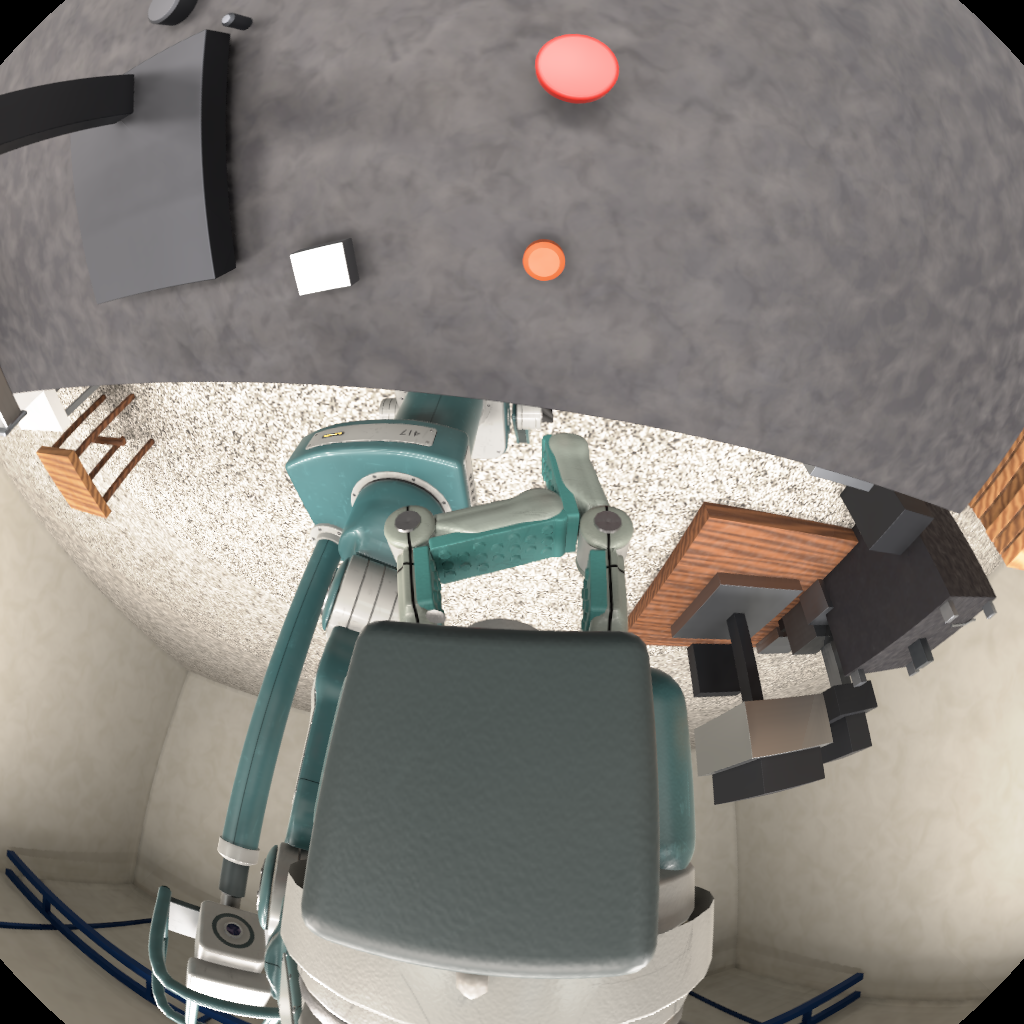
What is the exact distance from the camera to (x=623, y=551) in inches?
3.69

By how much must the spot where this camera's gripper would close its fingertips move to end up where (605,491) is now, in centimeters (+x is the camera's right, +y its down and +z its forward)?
(39.0, -7.5, 158.1)

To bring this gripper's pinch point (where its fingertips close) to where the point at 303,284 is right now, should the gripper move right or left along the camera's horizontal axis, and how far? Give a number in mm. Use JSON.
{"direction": "left", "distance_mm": 215}

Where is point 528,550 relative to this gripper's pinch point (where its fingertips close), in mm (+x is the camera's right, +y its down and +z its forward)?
(-1, 21, -19)

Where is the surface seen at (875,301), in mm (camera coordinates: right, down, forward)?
(414, -240, 290)

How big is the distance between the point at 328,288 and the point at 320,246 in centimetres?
4.5

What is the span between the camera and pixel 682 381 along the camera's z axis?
1.357ft

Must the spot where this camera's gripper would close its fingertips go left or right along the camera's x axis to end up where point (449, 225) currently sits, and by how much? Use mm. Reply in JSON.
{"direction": "left", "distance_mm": 63}

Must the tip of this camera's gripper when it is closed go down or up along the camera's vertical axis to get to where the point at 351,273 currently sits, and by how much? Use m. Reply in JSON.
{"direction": "up", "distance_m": 0.221}

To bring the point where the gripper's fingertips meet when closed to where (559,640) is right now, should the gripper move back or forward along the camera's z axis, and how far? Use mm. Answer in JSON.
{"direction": "back", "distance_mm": 80}

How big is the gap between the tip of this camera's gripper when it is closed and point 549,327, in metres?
0.320

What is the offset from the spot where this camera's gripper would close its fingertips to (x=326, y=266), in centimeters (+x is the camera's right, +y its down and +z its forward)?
(-18.4, -22.6, 19.9)

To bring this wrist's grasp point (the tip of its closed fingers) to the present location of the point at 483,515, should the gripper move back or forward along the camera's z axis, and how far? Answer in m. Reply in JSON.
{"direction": "back", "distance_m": 0.022}

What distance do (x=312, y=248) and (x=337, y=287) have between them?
5.0cm

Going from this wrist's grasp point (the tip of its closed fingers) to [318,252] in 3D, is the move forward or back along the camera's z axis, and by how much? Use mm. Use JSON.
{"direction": "forward", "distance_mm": 187}

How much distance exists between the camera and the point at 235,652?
4.001m

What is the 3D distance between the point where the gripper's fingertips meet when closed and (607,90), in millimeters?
301

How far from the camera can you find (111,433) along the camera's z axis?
1.577 meters

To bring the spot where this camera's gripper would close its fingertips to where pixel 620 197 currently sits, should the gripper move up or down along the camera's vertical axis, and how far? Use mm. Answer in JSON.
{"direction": "up", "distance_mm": 268}

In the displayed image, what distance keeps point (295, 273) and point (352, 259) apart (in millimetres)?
61
